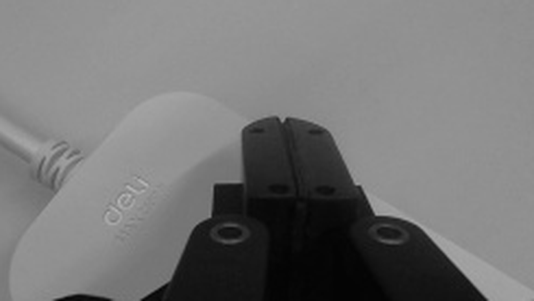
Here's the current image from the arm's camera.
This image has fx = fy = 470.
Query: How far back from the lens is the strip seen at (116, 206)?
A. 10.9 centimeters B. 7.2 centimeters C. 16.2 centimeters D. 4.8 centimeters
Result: A
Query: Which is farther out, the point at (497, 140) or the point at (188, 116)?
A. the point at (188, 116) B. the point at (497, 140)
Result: B
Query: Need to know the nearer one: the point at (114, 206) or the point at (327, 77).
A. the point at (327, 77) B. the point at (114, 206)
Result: B
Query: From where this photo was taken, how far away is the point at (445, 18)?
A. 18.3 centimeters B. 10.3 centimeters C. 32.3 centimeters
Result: A
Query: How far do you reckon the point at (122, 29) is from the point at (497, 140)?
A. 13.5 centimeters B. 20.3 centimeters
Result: A
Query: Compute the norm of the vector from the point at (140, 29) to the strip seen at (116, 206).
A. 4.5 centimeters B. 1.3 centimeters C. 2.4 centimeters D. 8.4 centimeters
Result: D
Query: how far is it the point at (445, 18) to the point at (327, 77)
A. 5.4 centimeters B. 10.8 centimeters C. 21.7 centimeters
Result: A
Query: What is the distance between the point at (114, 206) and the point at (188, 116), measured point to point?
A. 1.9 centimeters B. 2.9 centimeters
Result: B
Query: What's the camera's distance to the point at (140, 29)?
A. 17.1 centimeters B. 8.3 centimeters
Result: A
